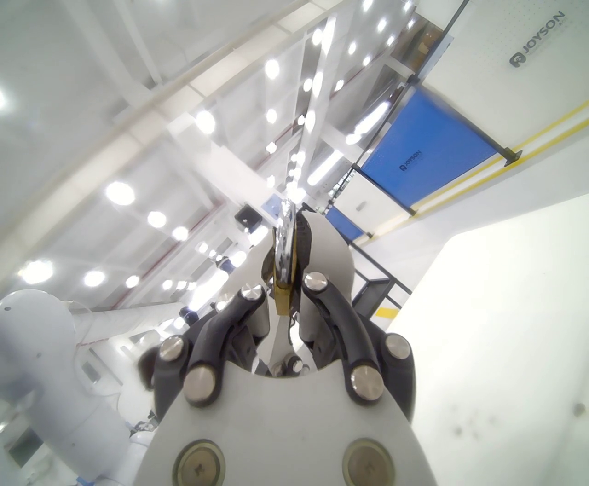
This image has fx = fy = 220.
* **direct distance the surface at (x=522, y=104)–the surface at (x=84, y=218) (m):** 5.4
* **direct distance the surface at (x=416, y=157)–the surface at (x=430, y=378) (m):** 2.8
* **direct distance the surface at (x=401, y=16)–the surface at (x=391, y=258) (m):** 5.7
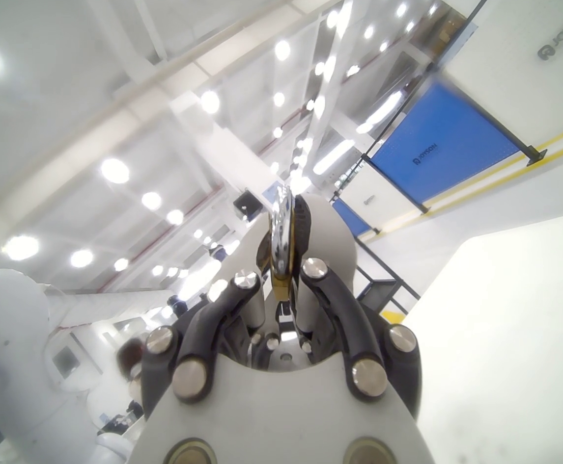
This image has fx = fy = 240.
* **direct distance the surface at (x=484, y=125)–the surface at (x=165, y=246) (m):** 6.2
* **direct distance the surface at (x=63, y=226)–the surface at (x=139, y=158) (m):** 1.7
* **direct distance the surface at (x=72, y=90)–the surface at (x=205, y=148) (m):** 1.7
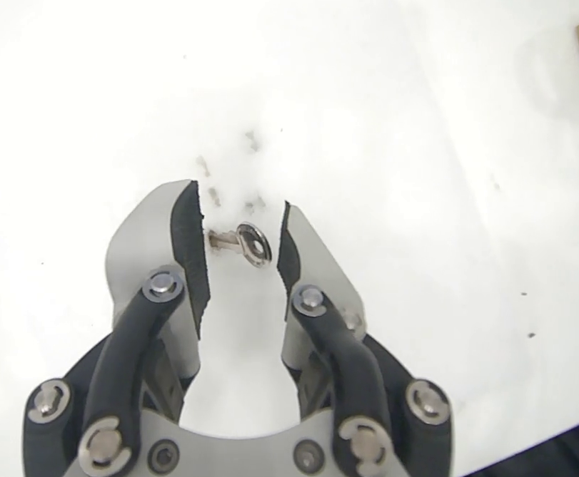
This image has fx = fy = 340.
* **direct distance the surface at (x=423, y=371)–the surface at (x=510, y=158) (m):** 0.1
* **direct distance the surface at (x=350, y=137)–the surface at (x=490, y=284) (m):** 0.1
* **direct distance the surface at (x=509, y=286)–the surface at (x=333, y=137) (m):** 0.1
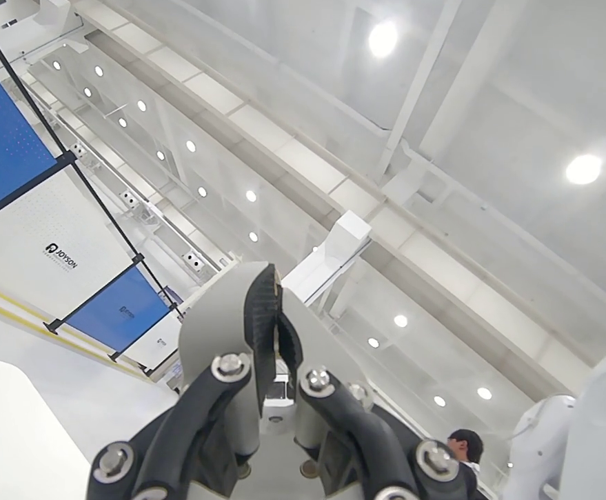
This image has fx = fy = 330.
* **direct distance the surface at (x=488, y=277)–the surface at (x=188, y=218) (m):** 6.0
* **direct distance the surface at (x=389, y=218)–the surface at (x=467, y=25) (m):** 2.5
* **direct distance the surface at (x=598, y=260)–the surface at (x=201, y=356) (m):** 5.2
